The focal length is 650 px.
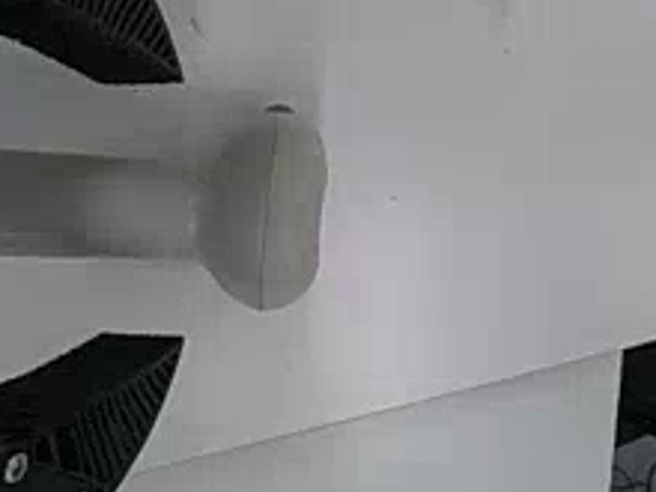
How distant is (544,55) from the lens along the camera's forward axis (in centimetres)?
33.4

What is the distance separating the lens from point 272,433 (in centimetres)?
29.4

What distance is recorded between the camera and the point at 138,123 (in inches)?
9.47

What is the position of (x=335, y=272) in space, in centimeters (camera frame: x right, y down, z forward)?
(0.4, 1.2, 29.4)

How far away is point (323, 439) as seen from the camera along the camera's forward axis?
0.357 meters

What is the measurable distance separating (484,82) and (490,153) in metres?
0.037

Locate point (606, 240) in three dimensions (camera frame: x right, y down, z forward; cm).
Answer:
(17.5, -0.4, 39.0)

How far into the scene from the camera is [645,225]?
1.341 ft

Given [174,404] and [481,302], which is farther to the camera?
[481,302]

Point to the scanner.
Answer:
[266,210]

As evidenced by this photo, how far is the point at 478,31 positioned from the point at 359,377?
17.9 cm

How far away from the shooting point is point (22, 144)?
0.737 feet

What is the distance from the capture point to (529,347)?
1.214 feet

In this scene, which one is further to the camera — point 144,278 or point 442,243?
point 442,243

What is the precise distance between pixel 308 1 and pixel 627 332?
30.5cm

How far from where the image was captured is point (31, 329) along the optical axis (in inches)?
9.36

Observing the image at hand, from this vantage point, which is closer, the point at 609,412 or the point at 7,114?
the point at 7,114

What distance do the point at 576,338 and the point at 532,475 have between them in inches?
4.90
